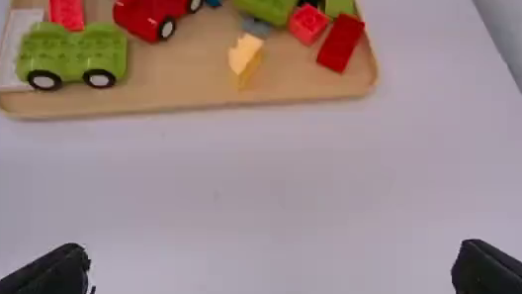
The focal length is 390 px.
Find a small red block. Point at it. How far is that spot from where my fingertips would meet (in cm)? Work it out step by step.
Where the fingertips would meet: pixel (273, 263), depth ≈ 9.5 cm
Small red block: pixel (336, 49), depth ≈ 40.5 cm
Ahead = object depth − fingertip depth = 40.5 − 9.5 = 31.0 cm
Right of the fingertips ≈ 6.8 cm
Down from the fingertips ≈ -10.9 cm
Straight-line distance = √(ahead² + right² + down²) = √(31.0² + 6.8² + (-10.9)²) = 33.6 cm
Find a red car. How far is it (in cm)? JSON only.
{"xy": [147, 13], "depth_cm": 39.2}
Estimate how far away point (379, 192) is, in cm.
35.7
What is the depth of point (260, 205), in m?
0.339
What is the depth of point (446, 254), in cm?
33.4
